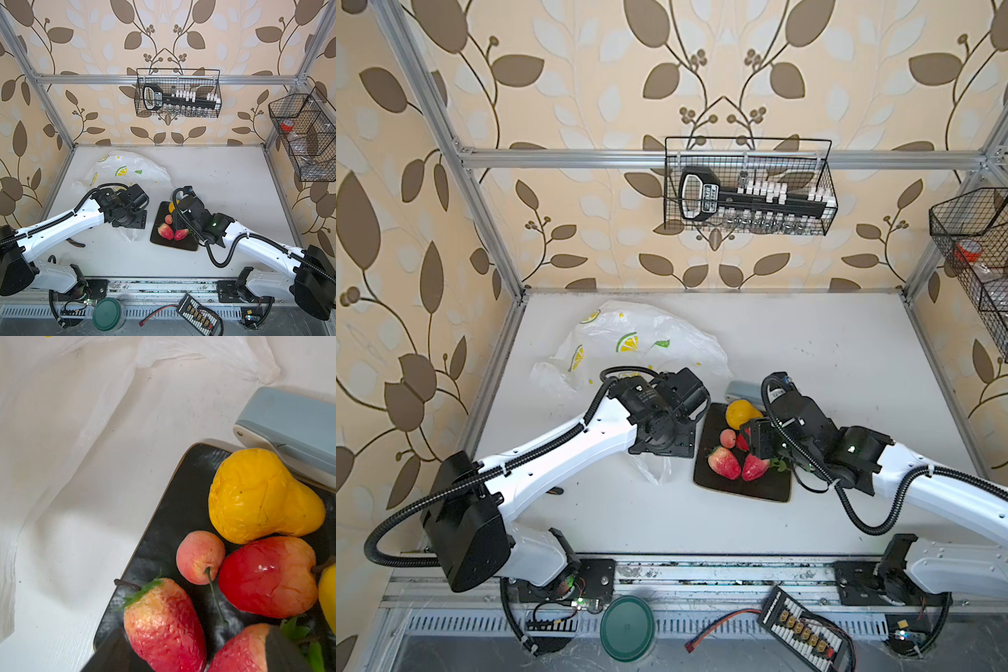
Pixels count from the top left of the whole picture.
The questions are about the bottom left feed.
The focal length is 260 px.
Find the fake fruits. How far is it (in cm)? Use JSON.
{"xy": [265, 575], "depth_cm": 16.9}
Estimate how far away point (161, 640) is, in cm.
18.1
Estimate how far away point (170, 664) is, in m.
0.184
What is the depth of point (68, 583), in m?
0.276
